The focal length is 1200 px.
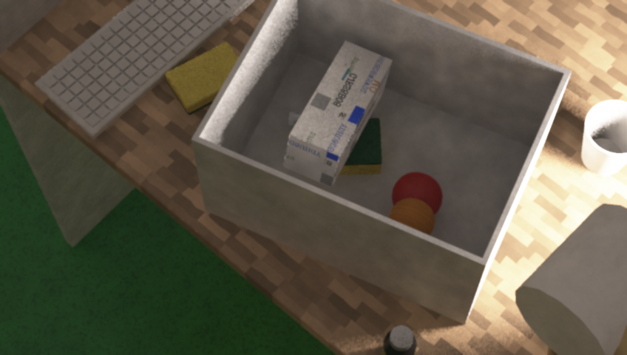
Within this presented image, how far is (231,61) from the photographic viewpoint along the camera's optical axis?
5.869ft

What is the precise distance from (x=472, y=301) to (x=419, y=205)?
0.483ft

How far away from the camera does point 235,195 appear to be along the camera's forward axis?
1610mm

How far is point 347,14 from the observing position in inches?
65.70

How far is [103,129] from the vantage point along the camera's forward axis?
69.35 inches

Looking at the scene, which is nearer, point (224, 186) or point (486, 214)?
point (224, 186)

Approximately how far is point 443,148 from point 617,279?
0.703 metres

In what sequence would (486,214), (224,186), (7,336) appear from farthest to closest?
(7,336), (486,214), (224,186)

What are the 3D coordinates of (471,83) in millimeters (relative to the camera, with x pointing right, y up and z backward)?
(221, 132, -1677)

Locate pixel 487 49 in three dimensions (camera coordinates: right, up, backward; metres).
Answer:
(0.231, 0.170, -1.587)

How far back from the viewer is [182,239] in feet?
8.121

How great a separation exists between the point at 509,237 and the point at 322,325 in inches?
11.56

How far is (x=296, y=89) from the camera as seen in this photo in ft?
5.888

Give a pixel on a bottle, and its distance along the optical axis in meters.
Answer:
[399,342], 1.529 meters

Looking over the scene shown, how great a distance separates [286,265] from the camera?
1.676m

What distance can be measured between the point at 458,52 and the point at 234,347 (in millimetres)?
971

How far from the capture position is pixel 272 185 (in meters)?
1.522

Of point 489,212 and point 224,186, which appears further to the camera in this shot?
point 489,212

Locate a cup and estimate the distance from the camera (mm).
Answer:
[607, 136], 1752 mm
